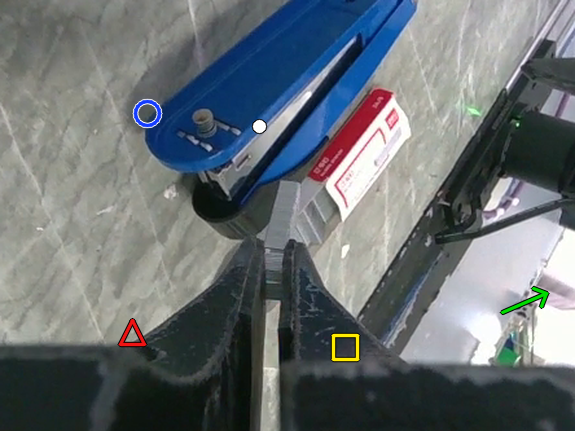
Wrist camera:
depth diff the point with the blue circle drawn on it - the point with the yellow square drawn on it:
123 mm
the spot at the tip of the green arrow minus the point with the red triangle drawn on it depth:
1922 mm
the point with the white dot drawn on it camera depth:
197 mm
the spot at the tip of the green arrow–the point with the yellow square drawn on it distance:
2330 mm
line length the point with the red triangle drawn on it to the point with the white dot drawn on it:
109 mm
